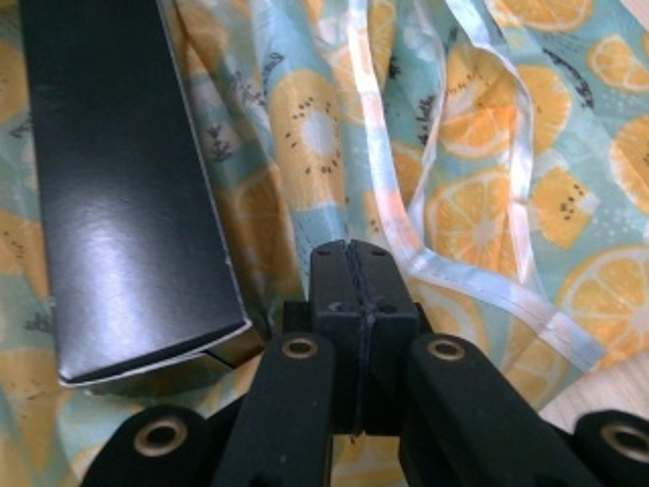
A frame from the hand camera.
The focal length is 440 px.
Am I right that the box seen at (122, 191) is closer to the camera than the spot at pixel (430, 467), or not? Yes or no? no
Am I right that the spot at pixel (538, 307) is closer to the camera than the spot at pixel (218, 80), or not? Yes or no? yes
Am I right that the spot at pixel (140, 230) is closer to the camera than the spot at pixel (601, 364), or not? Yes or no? yes
